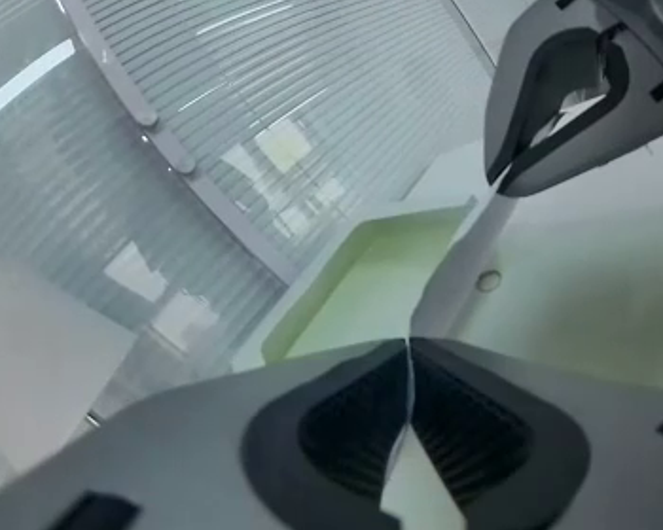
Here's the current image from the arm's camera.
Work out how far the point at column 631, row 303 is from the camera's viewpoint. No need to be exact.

The camera's distance to the point at column 631, row 303 comes out to 13 cm.

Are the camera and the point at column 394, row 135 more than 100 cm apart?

no

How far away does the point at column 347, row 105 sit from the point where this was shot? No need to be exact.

The distance between the lens and the point at column 347, row 105 is 53 cm.

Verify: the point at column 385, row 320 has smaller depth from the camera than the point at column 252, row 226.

yes

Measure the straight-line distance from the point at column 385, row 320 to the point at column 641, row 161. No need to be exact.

Going straight from the point at column 385, row 320 to the point at column 641, row 161 covers 32 cm.

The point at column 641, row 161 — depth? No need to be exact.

Along the camera's viewing axis, the point at column 641, row 161 is 17 cm out.

